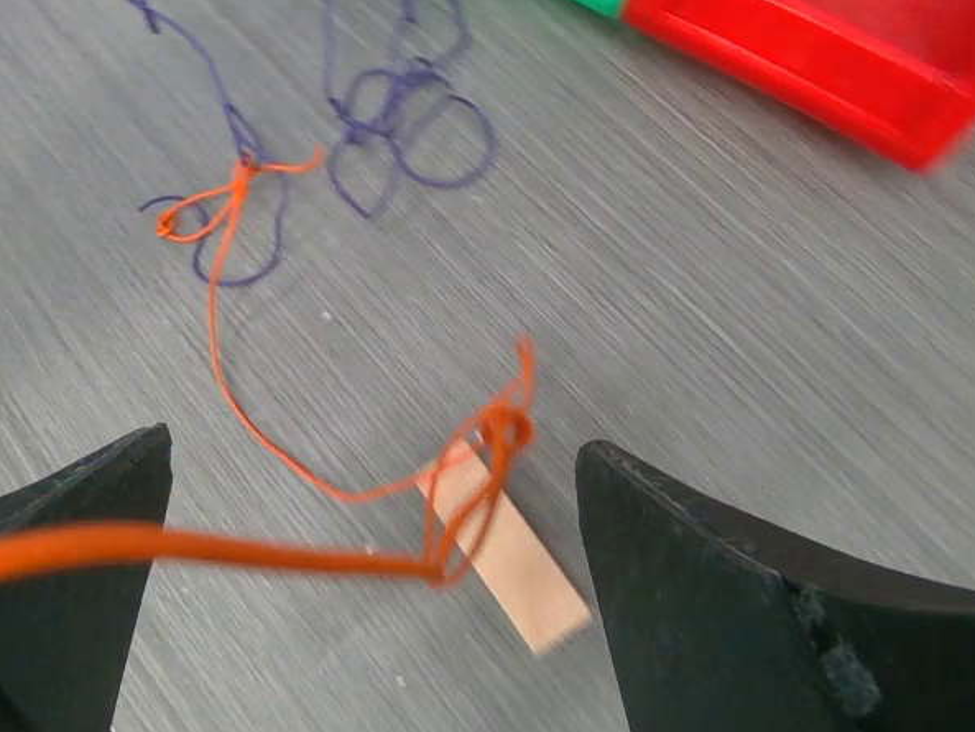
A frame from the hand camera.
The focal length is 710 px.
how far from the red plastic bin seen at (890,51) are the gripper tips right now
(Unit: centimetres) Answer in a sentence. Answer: The gap from the gripper tips to the red plastic bin seen at (890,51) is around 21.7 cm.
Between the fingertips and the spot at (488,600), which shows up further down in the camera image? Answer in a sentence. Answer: In the camera image, the spot at (488,600) appears further down.
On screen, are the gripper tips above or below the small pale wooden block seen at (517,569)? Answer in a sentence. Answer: The gripper tips appear above the small pale wooden block seen at (517,569) in the image.
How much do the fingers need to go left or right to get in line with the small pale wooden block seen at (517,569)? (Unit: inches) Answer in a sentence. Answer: Taken left-right from the claw, the small pale wooden block seen at (517,569) is located 2.0 in to the right.
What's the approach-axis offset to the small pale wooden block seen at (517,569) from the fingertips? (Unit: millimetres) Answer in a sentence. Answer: Along the tool axis, the small pale wooden block seen at (517,569) sits beyond the tool tip by 23 mm.
